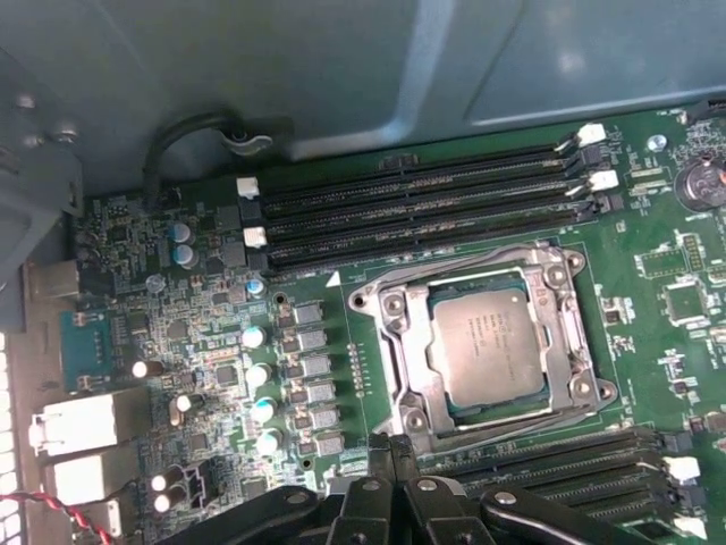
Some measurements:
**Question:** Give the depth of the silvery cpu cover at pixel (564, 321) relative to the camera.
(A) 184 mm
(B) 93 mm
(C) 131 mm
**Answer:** A

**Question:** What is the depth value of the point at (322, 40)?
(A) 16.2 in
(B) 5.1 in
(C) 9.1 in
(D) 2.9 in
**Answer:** B

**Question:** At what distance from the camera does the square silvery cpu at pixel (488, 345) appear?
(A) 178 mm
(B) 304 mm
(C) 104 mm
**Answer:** A

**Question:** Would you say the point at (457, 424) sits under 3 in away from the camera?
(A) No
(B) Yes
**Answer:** A

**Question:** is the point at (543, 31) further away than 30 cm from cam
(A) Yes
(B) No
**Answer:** B

